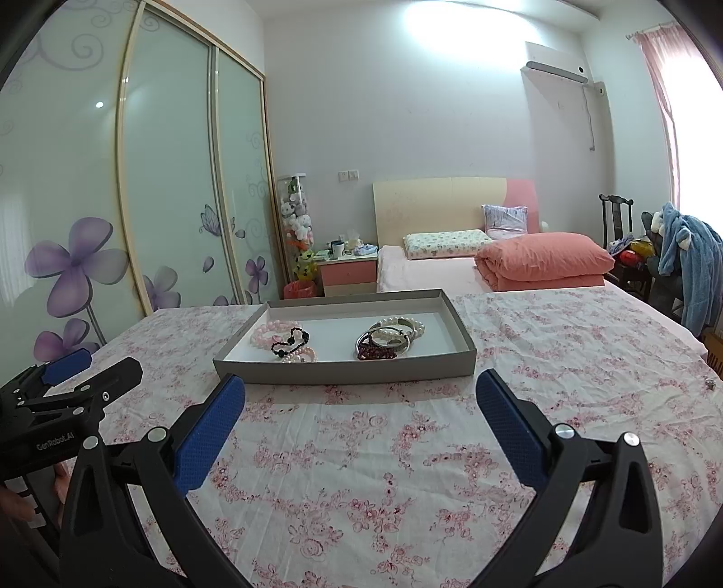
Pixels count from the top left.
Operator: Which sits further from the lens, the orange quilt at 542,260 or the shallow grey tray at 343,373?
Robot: The orange quilt.
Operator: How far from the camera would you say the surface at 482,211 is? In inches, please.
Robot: 84.1 in.
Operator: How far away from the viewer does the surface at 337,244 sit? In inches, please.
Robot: 88.6 in.
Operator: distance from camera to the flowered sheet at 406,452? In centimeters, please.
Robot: 21.0 cm.
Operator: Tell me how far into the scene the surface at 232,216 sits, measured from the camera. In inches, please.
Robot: 64.7 in.
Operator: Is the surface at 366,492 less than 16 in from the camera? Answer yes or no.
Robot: Yes.
